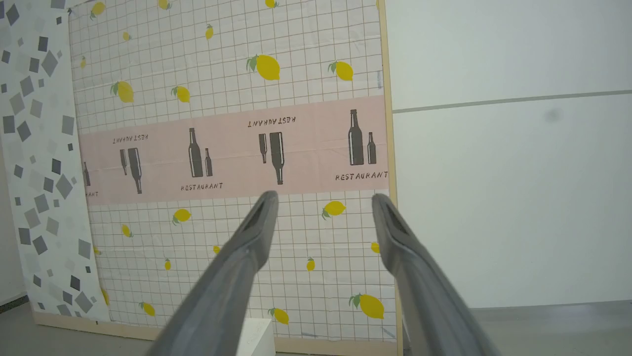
> distance from camera to the box located at x=256, y=336 (cm)?
The depth is 82.7 cm.
> What's the as-the-crow-flies distance from the spot at pixel x=471, y=288 to the box located at x=256, y=336 (cm)?
84.6 cm or so.
> Does the spot at pixel x=243, y=121 sit beyond the 66 cm mark from the camera?
yes
> how far away is the spot at pixel x=374, y=98 from the camera in this shot
(in cm)
That's 79.0 cm.
